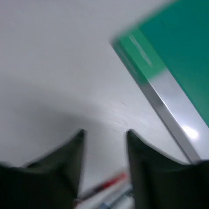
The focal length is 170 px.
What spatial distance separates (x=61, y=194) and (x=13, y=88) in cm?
22.5

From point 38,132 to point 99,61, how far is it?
0.461ft

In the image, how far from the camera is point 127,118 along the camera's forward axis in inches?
10.28

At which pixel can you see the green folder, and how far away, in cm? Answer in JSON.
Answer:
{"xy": [192, 61], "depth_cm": 25.9}

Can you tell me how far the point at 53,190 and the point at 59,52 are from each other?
0.232 metres

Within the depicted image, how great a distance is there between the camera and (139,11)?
10.55 inches

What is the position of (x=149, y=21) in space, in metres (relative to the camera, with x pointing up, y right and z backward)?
(0.127, 0.069, -0.262)

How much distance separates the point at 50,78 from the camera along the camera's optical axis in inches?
10.08

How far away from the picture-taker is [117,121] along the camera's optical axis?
0.260 metres

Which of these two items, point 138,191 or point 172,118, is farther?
point 172,118

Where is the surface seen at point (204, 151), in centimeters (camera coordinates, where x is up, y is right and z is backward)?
(-6.7, 14.3, -23.9)

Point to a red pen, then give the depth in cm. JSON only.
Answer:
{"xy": [109, 185], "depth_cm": 25.6}

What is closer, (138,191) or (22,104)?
(138,191)

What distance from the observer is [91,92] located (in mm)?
259

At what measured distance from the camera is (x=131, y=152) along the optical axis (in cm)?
10.4

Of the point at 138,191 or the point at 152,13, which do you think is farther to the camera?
the point at 152,13

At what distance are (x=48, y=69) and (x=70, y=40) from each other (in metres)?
0.053

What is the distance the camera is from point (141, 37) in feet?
0.828

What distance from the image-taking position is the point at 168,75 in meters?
0.245
